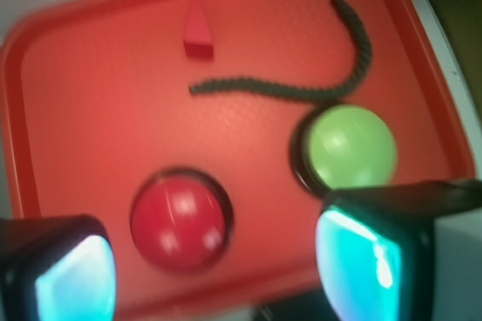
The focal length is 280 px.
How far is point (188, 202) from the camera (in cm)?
21.4
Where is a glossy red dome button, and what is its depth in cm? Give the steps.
Pixel: (182, 211)
Endpoints: (130, 220), (231, 220)
Apparent span = 231 - 130 = 101 px
Real span ≈ 7.9 cm
Distance from the camera = focal length * real span / apparent span = 280 * 7.9 / 101 = 21.9 cm
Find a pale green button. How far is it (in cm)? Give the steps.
Pixel: (350, 145)
Endpoints: (304, 148), (395, 144)
Apparent span = sqrt((395 - 304)^2 + (148 - 144)^2) = 91 px
Real span ≈ 7.3 cm
Distance from the camera = focal length * real span / apparent span = 280 * 7.3 / 91 = 22.5 cm
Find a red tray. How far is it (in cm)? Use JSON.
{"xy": [100, 113], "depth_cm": 25.9}
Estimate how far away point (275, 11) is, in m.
0.273
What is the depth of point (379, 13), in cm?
27.3
